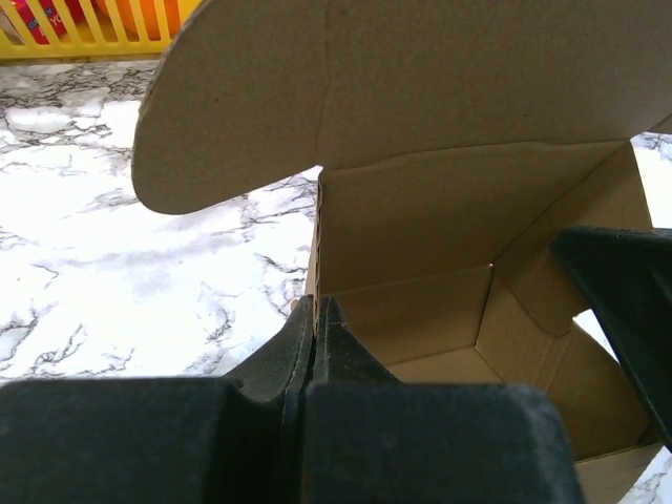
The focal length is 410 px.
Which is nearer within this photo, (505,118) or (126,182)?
(505,118)

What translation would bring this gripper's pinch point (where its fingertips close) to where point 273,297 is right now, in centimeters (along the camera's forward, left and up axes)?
(9.6, 3.3, -0.5)

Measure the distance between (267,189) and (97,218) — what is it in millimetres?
106

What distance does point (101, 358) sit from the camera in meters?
0.219

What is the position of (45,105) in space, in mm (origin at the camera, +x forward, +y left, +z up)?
(279, 201, 104)

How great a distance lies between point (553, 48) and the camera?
88 millimetres

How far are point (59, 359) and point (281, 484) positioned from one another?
0.208m

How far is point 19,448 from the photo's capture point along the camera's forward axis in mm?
30

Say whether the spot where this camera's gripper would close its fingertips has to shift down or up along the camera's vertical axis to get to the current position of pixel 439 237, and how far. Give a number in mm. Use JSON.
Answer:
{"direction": "up", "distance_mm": 26}

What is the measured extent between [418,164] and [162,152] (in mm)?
67

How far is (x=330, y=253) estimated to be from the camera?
149 mm

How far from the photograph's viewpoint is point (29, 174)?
0.256m

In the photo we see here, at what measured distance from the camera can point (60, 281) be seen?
232mm

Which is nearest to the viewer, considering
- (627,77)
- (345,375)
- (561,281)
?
(345,375)

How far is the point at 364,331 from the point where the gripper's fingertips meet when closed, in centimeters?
6.5

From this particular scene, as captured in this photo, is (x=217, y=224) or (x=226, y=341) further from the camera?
(x=217, y=224)

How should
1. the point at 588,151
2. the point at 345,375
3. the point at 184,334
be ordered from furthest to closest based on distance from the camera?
the point at 184,334, the point at 588,151, the point at 345,375

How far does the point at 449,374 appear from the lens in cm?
23.2

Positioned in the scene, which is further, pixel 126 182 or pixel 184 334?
pixel 126 182

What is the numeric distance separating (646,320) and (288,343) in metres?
0.115

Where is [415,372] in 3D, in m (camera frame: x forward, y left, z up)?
(0.232, -0.043, -0.065)

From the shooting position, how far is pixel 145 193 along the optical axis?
86mm

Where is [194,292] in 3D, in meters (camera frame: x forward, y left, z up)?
(0.241, 0.084, -0.021)

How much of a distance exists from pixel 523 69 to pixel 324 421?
9.2cm

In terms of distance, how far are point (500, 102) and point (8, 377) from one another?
256 millimetres

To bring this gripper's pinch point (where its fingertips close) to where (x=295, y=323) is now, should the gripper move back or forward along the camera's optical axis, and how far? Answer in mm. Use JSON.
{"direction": "back", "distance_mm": 32}

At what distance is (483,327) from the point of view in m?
0.226
